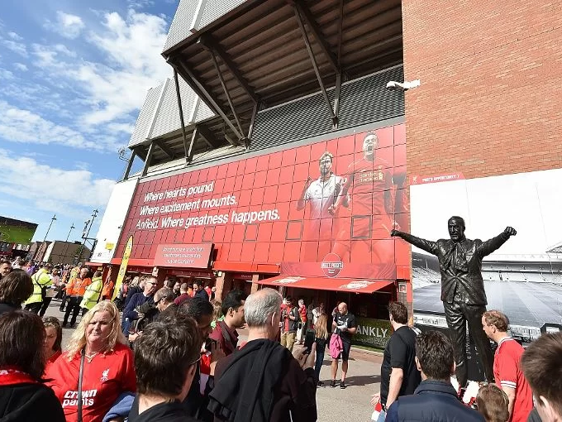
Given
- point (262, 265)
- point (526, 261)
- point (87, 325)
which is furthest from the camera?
point (262, 265)

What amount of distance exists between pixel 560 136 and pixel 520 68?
2.16 m

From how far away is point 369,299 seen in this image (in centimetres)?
1486

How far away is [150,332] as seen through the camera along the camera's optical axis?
1511 mm

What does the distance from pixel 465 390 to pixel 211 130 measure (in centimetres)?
2688

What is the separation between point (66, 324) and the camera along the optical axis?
932cm

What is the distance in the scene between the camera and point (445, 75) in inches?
358

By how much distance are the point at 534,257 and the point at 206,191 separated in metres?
19.4

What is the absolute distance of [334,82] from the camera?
19495mm

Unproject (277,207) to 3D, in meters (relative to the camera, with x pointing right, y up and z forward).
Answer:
(-0.32, 0.23, 17.95)

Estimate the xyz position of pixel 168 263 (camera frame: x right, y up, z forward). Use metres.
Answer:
(-8.79, -4.06, 21.68)

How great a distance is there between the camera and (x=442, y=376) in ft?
7.18

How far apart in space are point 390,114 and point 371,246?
7.25 metres

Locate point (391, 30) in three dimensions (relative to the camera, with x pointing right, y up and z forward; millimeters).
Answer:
(5922, 9859, 16451)

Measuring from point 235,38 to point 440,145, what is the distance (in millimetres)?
15175

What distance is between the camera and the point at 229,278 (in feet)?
61.7

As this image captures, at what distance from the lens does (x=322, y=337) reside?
7.31 m

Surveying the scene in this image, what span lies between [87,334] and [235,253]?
16583 millimetres

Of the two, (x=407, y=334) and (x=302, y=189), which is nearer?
(x=407, y=334)

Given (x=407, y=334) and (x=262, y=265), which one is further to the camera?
(x=262, y=265)

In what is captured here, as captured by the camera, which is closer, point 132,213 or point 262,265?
point 262,265

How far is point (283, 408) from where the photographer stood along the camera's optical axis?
1.68 meters

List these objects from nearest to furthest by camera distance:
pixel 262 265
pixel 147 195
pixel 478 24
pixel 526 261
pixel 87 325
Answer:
1. pixel 87 325
2. pixel 526 261
3. pixel 478 24
4. pixel 262 265
5. pixel 147 195
